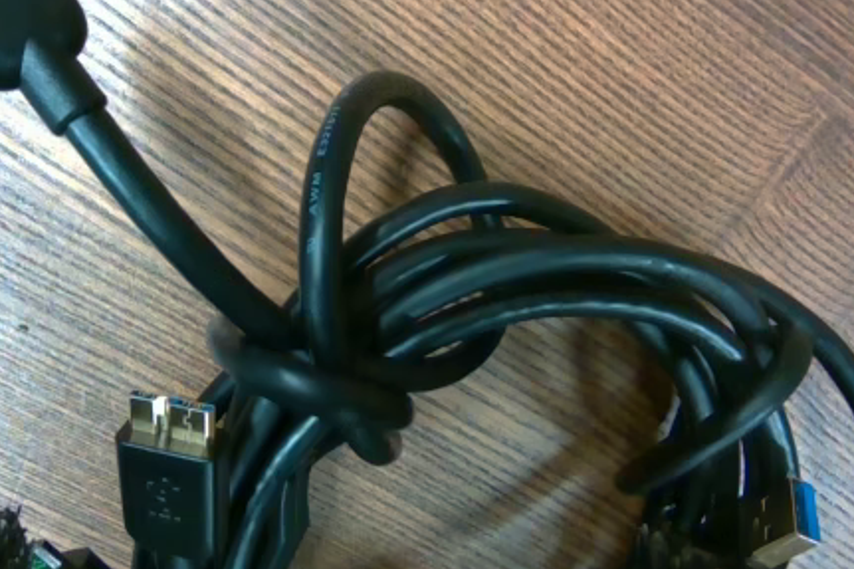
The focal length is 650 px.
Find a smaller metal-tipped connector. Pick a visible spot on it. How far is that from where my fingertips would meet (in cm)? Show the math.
Where the fingertips would meet: at (335, 554), depth ≈ 9.5 cm
Smaller metal-tipped connector: at (783, 524), depth ≈ 11.1 cm
Ahead = object depth - fingertip depth = 11.1 - 9.5 = 1.6 cm
Right of the fingertips ≈ 7.8 cm
Down from the fingertips ≈ 0.1 cm
Straight-line distance = sqrt(ahead^2 + right^2 + down^2) = sqrt(1.6^2 + 7.8^2 + 0.1^2) = 8.0 cm
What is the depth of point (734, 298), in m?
0.108
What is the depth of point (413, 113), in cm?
11.8
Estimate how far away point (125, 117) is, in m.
0.121
